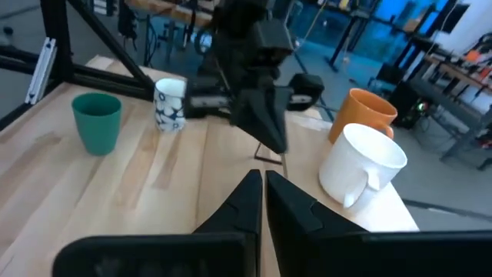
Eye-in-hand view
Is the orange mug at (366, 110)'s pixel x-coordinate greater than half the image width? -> yes
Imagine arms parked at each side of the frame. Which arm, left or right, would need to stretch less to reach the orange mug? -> right
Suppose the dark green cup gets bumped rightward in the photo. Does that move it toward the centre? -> yes
